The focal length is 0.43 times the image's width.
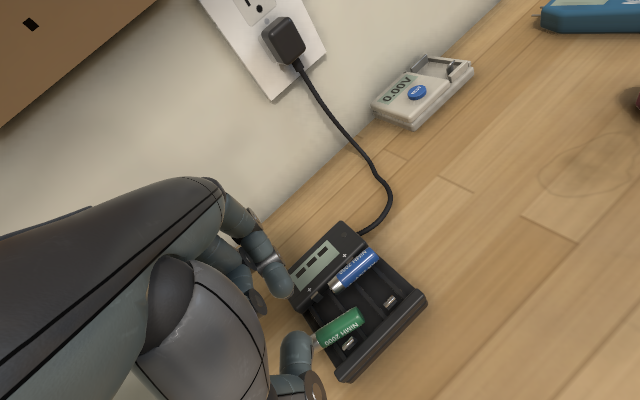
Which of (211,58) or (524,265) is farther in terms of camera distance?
(211,58)

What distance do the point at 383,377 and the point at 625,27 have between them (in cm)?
40.5

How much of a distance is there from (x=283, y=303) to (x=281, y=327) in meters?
0.024

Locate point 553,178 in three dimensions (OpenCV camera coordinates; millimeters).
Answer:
(198, -18, 244)

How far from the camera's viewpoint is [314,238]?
12.94 inches

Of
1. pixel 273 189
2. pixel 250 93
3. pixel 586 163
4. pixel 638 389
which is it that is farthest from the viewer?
pixel 273 189

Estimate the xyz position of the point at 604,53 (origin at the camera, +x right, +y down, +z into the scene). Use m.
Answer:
(0.287, -0.148, 0.291)

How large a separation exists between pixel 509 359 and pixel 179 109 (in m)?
0.333

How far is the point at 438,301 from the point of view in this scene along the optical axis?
0.231 metres

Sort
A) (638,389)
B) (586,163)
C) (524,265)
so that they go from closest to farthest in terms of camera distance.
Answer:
(638,389) → (524,265) → (586,163)

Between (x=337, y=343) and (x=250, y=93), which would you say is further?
(x=250, y=93)

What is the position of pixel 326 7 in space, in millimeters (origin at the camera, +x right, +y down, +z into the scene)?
(7, -202, 302)

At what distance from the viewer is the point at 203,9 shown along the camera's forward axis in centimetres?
24.5

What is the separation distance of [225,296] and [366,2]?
35.2 centimetres

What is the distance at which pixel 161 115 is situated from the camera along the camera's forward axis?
269mm

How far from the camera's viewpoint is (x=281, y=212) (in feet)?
1.250

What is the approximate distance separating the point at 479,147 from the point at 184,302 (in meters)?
0.307

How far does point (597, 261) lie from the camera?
19.8cm

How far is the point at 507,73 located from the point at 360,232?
25.8 cm

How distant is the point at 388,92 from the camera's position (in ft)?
1.240

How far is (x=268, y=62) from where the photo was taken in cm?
29.0

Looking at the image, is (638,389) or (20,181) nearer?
(638,389)

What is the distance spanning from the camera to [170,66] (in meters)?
0.255
